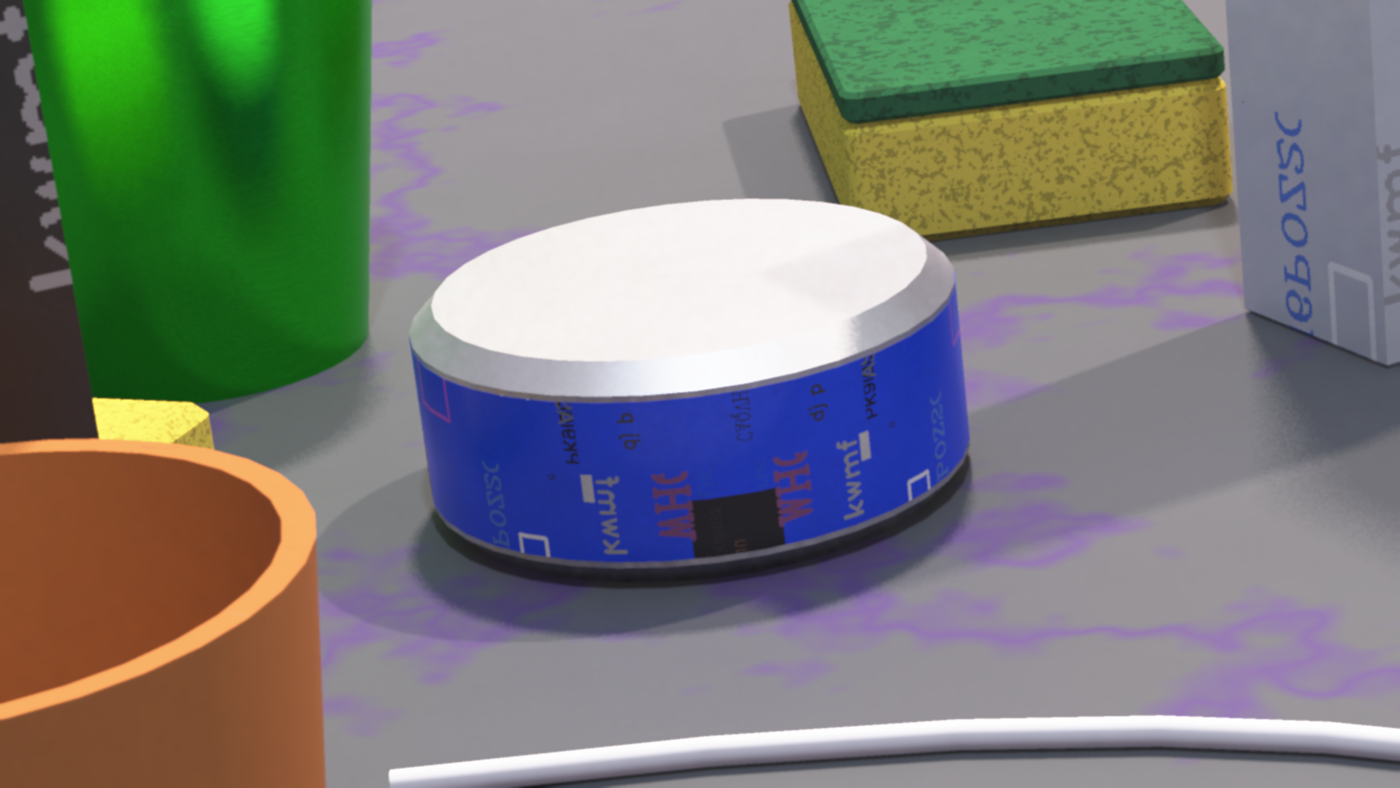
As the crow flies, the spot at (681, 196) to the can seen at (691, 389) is 20 cm.
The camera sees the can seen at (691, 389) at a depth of 53 cm.
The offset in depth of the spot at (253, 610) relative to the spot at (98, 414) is -25 cm.
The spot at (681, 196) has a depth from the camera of 73 cm.
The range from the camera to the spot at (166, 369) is 64 cm.
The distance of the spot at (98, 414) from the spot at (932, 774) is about 15 cm.
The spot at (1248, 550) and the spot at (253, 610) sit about 26 cm from each other.
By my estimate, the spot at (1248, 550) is 53 cm from the camera.
